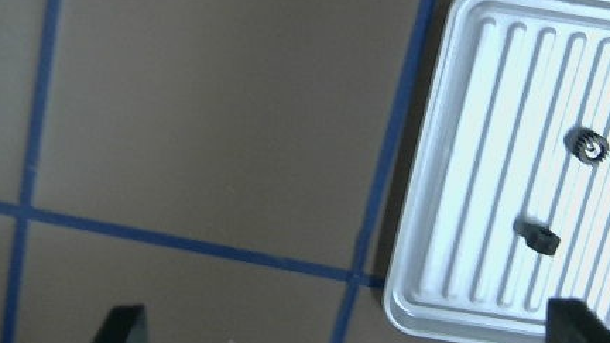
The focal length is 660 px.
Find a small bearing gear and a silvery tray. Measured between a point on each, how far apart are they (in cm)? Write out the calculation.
Small bearing gear: at (590, 146), depth ≈ 43.7 cm
Silvery tray: at (461, 211), depth ≈ 46.0 cm
Offset in the image plane ≈ 9.4 cm
Depth offset = 46.0 - 43.7 = 2.3 cm
Distance = √(offset in the image plane² + depth offset²) = √(9.4² + 2.3²) = 9.7 cm
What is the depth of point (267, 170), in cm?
45.9
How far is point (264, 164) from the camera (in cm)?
45.8
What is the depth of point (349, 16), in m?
0.43
